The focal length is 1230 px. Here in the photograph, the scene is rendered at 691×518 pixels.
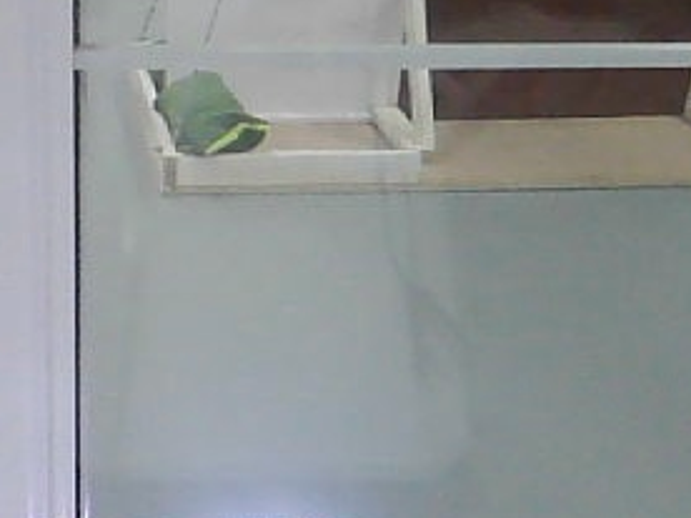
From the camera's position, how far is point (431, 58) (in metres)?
0.624

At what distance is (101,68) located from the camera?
0.581 meters

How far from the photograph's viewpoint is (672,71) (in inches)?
26.34

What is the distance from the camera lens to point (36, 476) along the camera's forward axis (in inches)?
24.25

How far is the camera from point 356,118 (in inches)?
24.85

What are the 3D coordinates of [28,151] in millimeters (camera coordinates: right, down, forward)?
(-142, -49, 544)

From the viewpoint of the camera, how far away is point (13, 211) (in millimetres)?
550

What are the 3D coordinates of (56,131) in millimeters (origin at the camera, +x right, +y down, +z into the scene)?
(-130, -58, 546)

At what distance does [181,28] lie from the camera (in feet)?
2.007

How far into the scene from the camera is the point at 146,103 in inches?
24.25

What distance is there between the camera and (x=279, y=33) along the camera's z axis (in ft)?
2.035
